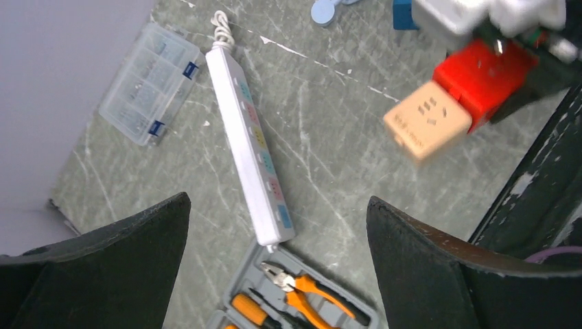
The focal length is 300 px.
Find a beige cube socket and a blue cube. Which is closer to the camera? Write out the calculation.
Beige cube socket: at (429, 120), depth ≈ 26.6 cm
Blue cube: at (399, 20), depth ≈ 41.2 cm
Comparison: 26.6 < 41.2
Answer: beige cube socket
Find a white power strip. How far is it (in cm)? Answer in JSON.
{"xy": [257, 175], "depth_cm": 39.0}
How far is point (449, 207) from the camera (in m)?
0.38
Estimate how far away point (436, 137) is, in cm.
26.0
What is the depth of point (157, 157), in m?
0.55
